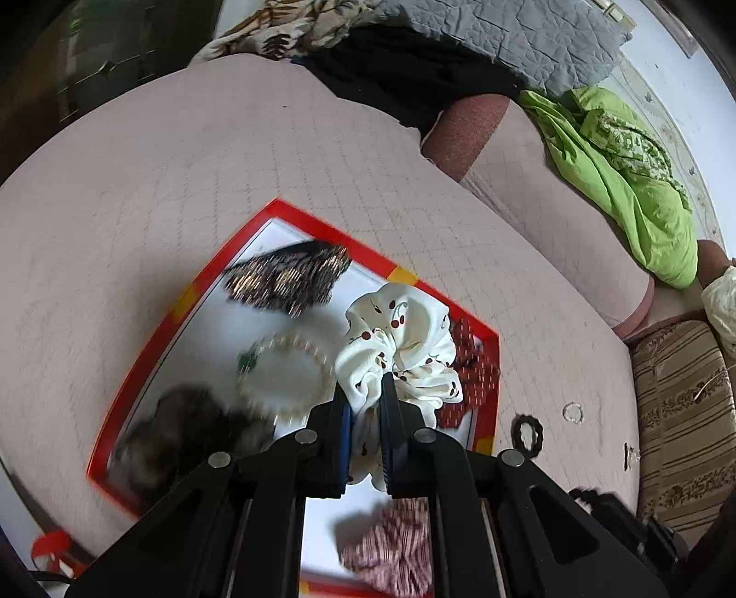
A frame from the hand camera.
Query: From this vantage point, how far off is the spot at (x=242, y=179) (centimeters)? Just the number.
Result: 26.8
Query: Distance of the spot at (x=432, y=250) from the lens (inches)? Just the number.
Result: 13.6
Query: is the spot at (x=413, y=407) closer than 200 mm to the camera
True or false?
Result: true
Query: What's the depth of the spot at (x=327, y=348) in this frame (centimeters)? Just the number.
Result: 21.7
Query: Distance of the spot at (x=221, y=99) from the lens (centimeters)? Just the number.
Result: 32.3
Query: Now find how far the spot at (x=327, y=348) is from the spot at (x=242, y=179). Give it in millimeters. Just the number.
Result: 210
